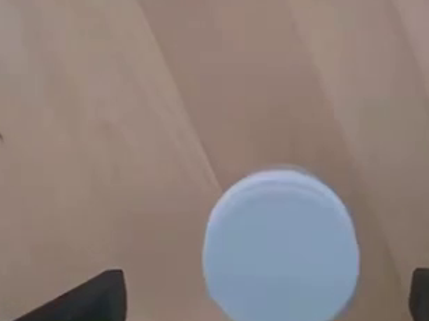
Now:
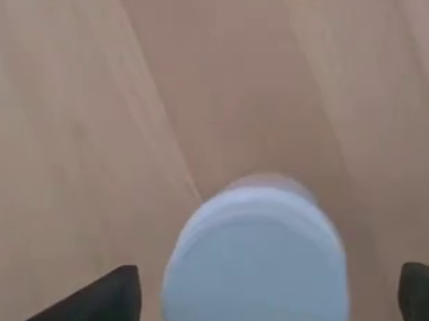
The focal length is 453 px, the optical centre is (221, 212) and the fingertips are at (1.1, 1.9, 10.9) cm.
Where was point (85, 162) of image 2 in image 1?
[114, 159]
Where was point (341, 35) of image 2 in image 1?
[341, 37]
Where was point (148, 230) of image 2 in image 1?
[174, 219]
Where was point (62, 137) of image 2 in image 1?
[92, 136]
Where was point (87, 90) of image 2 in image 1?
[114, 93]
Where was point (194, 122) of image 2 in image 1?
[212, 120]
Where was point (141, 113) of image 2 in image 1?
[164, 113]
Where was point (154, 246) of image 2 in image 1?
[181, 232]
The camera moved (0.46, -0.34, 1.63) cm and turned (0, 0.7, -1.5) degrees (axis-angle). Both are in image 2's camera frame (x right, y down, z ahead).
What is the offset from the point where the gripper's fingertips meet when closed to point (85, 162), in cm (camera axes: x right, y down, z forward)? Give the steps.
Match in image 1: (114, 159)
Lens distortion: small
Corrected for the turn = (114, 159) rotated by (0, -0.7, 1.5) degrees = (110, 156)
Disparity in x = 110 - 85 = 25 px
Pixels from centre = 110 - 221 = -111 px
Depth = (focal length × move right - pixels from centre × move ahead) / disparity = (453 × 0.46 - (-111) × 1.63) / 25 = (208.38 - (-180.93)) / 25 = 389.31 / 25 = 15.6 cm
Right of the camera = (x - centre x) × depth / focal length = (85 - 221) × 15.6 / 453 = -4.7 cm
Down from the camera = (y - centre y) × depth / focal length = (162 - 212) × 15.6 / 453 = -1.7 cm
From the fingertips = (right, down, depth) - fingertips = (-4.7, -1.7, 15.6) - (1.1, 1.9, 10.9) = (-5.8, -3.6, 4.7) cm
Would closing now pinch that exact spot? no
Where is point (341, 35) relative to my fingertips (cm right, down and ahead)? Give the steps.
Match in image 1: (341, 37)
Lens distortion: small
Corrected for the turn = (341, 37) rotated by (0, -0.7, 1.5) degrees = (340, 41)
Disparity in y = 41 - 35 = 6 px, too small to triangulate
Depth ≈ 13.6 cm
Right of the camera = (x - centre x) × depth / focal length = (341 - 221) × 13.6 / 453 = 3.6 cm
Down from the camera = (y - centre y) × depth / focal length = (35 - 212) × 13.6 / 453 = -5.3 cm
From the fingertips = (right, down, depth) - fingertips = (3.6, -5.3, 13.6) - (1.1, 1.9, 10.9) = (2.5, -7.2, 2.7) cm
Would closing now pinch that exact spot? no
